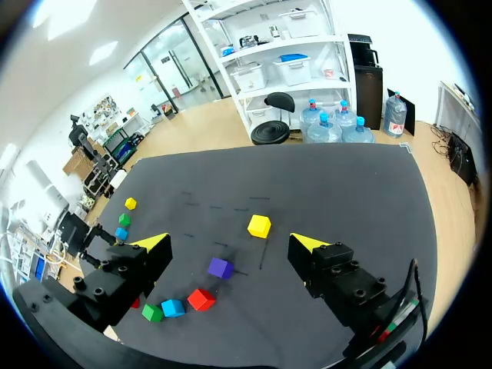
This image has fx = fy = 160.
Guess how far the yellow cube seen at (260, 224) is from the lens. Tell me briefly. The depth of the yellow cube seen at (260, 224) is 27.4cm.
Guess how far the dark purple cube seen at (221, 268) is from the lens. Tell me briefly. The depth of the dark purple cube seen at (221, 268) is 24.0cm.
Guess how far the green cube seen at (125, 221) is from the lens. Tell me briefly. The depth of the green cube seen at (125, 221) is 45.5cm.
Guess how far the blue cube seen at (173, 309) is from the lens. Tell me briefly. The depth of the blue cube seen at (173, 309) is 20.4cm.
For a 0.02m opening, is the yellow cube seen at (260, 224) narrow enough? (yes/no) no
